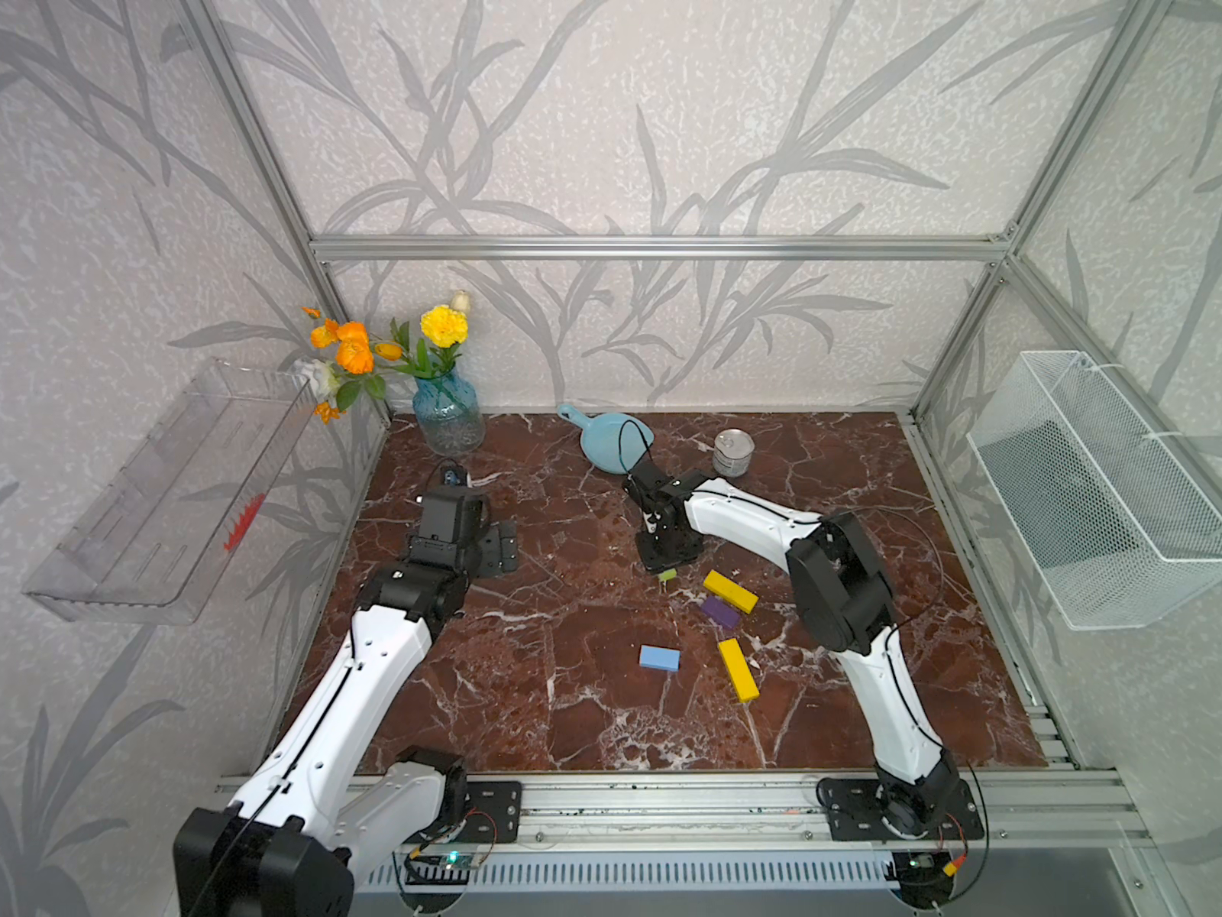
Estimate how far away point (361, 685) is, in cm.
46.7
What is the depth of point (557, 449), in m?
1.17
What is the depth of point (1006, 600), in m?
1.00
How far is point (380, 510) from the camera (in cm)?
107.7
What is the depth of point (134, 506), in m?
0.65
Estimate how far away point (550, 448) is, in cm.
117.2
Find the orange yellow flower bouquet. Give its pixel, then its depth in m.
(360, 364), 0.809 m
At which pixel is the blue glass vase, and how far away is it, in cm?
(449, 413), 107.3 cm
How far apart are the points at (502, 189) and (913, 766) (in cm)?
98.1
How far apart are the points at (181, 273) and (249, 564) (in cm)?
41.5
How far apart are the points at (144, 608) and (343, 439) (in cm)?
61.6
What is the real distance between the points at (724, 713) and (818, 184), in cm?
84.0
